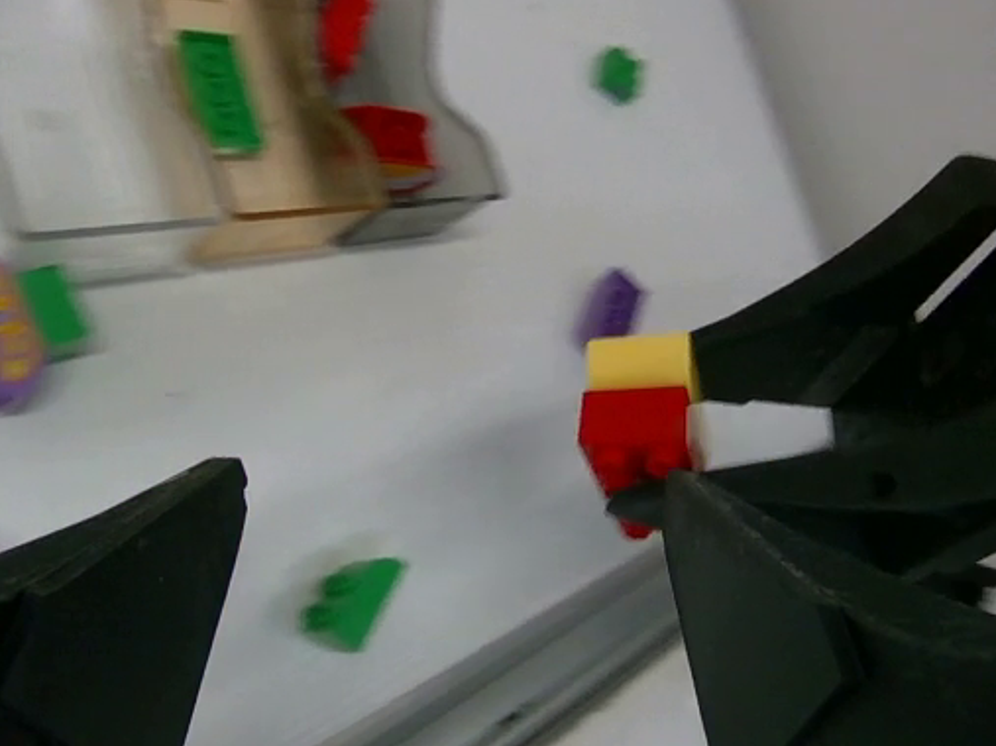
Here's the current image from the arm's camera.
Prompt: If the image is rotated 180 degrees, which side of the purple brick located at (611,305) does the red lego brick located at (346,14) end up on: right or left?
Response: Right

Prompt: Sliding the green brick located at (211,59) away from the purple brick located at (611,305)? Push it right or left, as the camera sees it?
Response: Left

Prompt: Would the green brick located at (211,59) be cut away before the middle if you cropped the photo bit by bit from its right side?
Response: No

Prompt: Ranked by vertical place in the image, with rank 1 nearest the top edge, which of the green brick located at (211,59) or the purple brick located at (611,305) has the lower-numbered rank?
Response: The green brick

